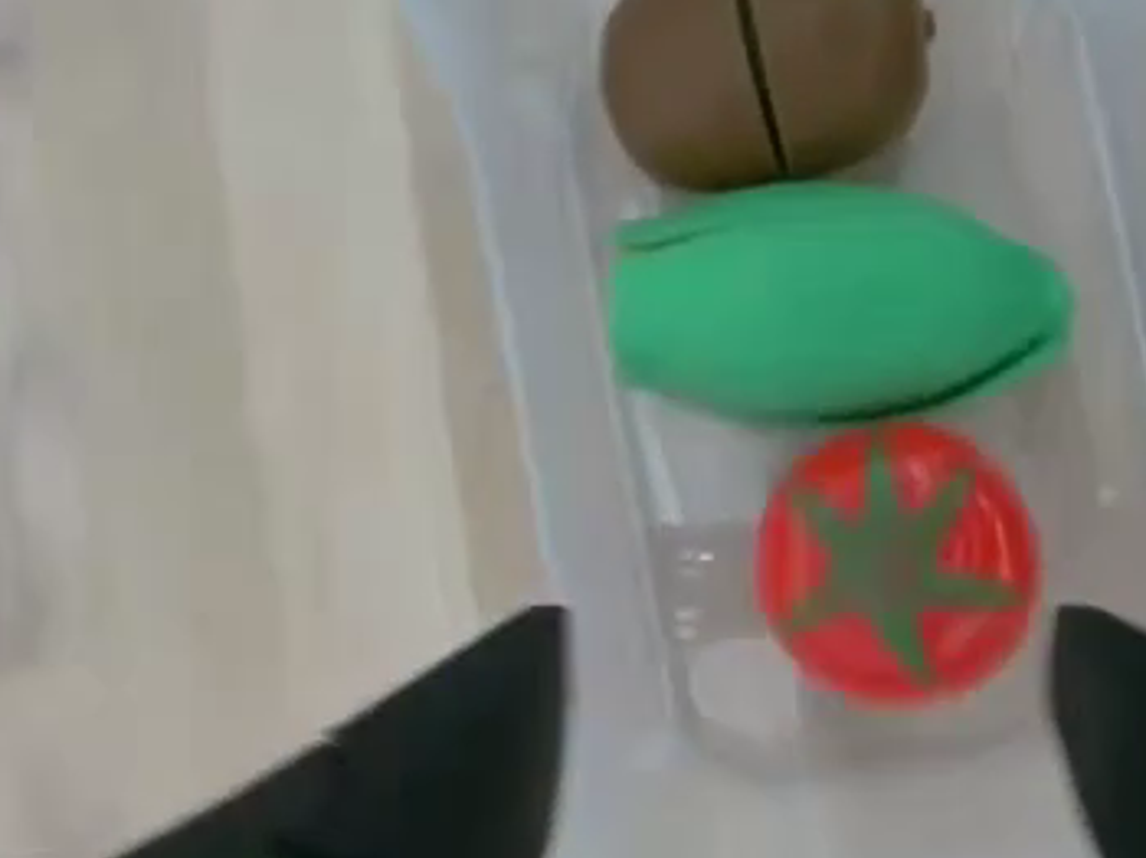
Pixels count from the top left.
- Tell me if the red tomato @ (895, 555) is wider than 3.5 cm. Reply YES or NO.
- YES
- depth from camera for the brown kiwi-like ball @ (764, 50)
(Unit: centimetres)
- About 19.4 cm from the camera.
